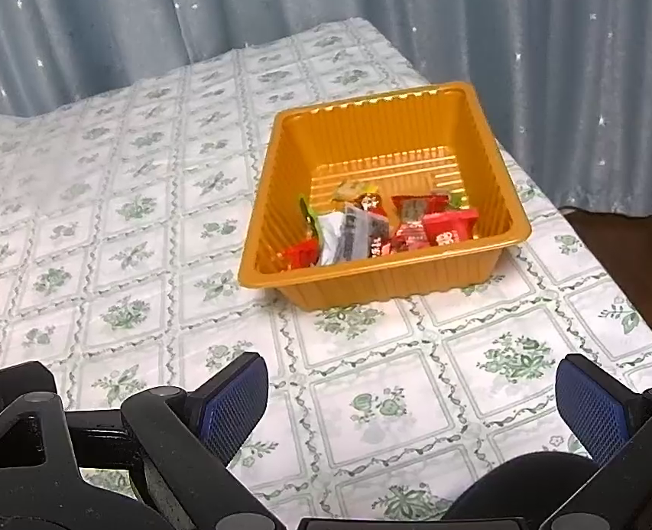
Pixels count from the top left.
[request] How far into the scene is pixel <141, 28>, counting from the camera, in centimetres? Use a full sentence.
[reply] The depth of pixel <141, 28> is 94.2 cm.
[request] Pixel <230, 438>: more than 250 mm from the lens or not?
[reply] No
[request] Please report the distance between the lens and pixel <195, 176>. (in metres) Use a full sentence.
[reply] The depth of pixel <195, 176> is 0.673 m.
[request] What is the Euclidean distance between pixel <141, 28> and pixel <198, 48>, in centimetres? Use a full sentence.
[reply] From pixel <141, 28> to pixel <198, 48> it is 11.8 cm.
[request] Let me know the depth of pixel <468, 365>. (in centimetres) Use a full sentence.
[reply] Pixel <468, 365> lies at roughly 39.2 cm from the camera.
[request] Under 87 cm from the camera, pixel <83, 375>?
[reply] Yes
